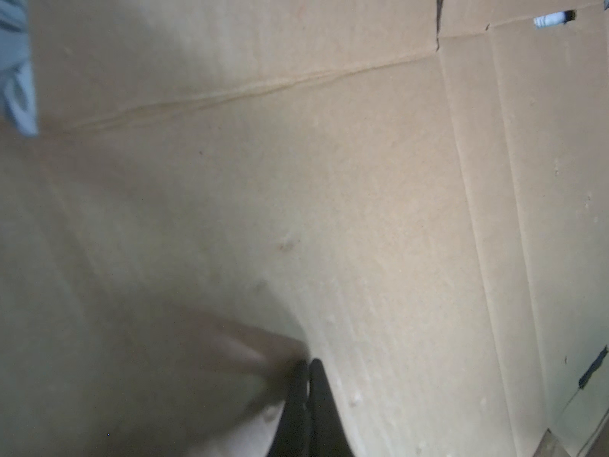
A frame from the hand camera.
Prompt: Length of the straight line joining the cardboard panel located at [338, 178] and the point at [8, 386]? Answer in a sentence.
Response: The distance separating the cardboard panel located at [338, 178] and the point at [8, 386] is roughly 11 cm.

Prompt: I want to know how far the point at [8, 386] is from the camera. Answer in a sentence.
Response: In this image, the depth of the point at [8, 386] is roughly 6 cm.

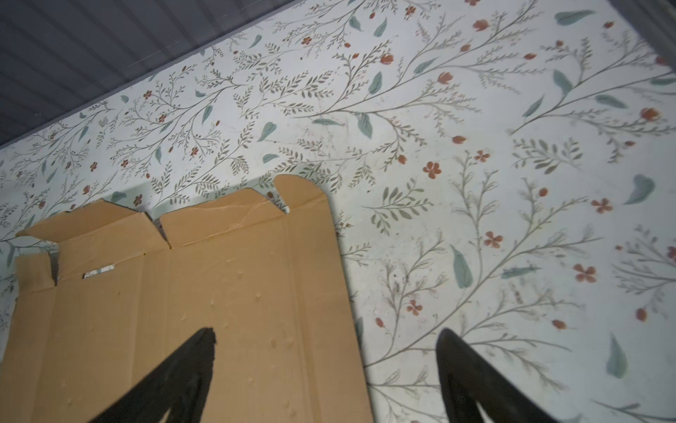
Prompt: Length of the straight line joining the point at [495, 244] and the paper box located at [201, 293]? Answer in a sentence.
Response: The distance separating the point at [495, 244] and the paper box located at [201, 293] is roughly 30 cm.

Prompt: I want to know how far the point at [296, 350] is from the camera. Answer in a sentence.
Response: In this image, the depth of the point at [296, 350] is roughly 22 cm.

